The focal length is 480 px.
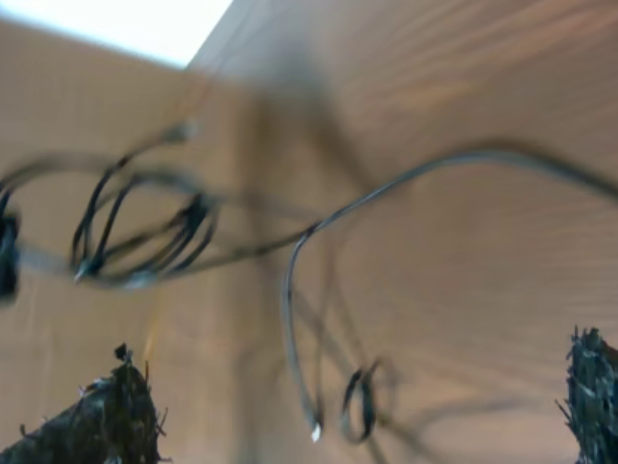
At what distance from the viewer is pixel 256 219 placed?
1.885ft

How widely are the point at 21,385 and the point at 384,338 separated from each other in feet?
2.71

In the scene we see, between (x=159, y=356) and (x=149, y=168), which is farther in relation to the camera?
(x=149, y=168)

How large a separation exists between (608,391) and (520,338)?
17.0 centimetres

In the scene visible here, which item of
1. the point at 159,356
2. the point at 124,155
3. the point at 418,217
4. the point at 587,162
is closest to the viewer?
the point at 587,162

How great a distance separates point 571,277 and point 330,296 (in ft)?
0.71

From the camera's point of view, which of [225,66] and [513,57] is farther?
[225,66]

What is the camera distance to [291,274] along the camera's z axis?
471 millimetres

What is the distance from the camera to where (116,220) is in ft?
3.25

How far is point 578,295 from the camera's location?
208mm

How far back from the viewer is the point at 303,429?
0.41 metres

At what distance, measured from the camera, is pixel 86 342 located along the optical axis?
3.123ft

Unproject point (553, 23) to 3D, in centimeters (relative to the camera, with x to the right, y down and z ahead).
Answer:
(12.6, -10.8, 23.6)

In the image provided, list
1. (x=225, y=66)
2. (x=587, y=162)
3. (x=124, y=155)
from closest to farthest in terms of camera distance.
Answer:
(x=587, y=162) → (x=225, y=66) → (x=124, y=155)

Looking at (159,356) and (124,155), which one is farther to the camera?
(124,155)

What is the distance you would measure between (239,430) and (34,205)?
2.089 feet

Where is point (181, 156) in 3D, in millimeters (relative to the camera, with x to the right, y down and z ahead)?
(-252, -150, 981)

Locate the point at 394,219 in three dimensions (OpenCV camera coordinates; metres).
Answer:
(0.061, -0.009, 0.337)

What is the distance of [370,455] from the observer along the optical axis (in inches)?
13.02

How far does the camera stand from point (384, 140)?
36.0cm

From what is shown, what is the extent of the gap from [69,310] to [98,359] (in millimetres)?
110

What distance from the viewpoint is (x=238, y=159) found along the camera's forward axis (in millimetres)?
661

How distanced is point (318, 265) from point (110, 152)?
72.3 centimetres
